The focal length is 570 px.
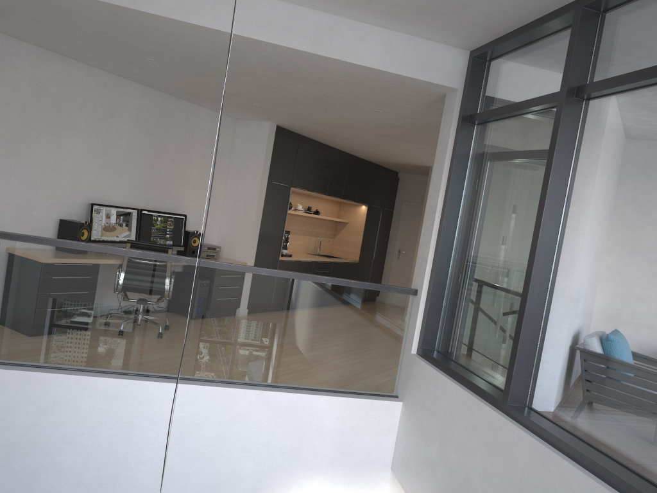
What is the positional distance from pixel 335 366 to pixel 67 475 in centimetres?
204

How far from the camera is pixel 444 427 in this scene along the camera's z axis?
3.84m

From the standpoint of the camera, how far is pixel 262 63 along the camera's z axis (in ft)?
15.2

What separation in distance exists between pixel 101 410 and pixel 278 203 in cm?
469

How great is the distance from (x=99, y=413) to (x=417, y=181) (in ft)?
28.3

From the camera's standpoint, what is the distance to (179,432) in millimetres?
4111

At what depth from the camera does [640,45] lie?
2.87 meters

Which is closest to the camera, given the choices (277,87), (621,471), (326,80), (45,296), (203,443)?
(621,471)

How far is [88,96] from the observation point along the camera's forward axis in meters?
5.99

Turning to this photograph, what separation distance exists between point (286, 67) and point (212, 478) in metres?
3.25

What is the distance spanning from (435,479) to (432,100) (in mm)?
3048

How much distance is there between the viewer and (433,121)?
5816mm

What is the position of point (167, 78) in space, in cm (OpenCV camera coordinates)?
(-169, -175, 595)

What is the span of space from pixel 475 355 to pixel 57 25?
409 cm

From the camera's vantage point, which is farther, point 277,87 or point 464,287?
point 277,87

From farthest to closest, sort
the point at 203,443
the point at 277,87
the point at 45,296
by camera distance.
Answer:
the point at 277,87 > the point at 203,443 > the point at 45,296

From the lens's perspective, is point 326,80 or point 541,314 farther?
point 326,80

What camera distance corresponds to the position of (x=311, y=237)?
1028cm

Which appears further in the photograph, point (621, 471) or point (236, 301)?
point (236, 301)

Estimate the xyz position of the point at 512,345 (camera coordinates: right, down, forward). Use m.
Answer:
(1.07, 0.58, 3.32)

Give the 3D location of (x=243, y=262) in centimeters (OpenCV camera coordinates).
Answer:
(-117, 22, 784)

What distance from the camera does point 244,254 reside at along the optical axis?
7.86 meters

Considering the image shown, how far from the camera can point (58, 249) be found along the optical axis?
389cm
